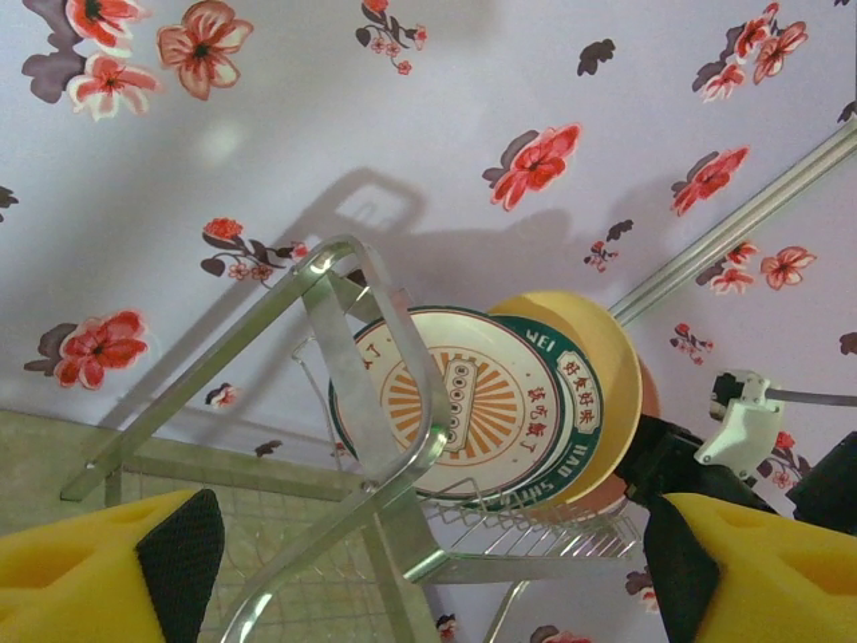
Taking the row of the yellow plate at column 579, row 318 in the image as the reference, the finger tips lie below it.
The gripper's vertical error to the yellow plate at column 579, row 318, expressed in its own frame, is 6.2 in down.
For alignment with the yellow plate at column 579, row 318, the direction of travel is right.
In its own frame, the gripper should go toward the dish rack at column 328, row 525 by 2.4 in left and 7.1 in down.
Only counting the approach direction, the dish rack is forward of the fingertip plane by 5.5 in.
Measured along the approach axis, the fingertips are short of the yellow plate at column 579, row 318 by 13.8 in.
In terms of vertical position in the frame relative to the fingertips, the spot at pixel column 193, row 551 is further down.
